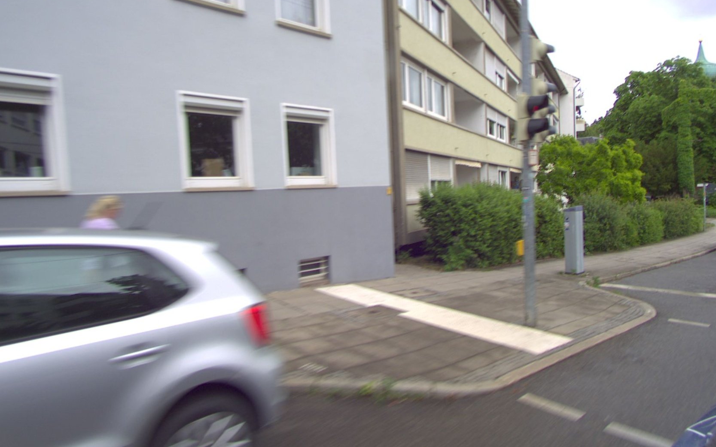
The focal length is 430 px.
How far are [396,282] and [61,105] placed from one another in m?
6.32

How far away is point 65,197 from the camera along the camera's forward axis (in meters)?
5.64

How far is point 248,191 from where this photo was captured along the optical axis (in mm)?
7256

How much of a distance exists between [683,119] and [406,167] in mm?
40212

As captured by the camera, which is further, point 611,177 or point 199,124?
point 611,177

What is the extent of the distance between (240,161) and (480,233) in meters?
6.52

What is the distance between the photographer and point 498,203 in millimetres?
11537

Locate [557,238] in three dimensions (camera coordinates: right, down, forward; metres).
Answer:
(6.72, 0.50, 14.32)

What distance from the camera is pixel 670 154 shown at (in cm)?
4086

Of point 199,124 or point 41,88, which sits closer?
point 41,88

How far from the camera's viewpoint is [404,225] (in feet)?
40.4

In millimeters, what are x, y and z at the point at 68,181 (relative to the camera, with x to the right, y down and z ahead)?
(-3843, -539, 5681)

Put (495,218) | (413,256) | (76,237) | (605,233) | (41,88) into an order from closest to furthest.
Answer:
(76,237), (41,88), (495,218), (413,256), (605,233)

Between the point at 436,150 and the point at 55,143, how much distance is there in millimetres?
11149

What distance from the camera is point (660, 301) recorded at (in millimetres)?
7818

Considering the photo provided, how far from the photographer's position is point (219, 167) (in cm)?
725

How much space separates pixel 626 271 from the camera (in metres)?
11.6

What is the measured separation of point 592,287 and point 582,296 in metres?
1.26

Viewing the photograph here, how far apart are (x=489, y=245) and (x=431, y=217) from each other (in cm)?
176

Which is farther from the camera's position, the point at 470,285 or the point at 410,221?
the point at 410,221

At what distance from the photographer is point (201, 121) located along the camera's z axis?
9.91 meters

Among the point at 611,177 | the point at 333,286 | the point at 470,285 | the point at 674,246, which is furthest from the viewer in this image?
the point at 611,177

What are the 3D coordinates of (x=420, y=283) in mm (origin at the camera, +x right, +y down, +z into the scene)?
(1303, 1203, 8919)
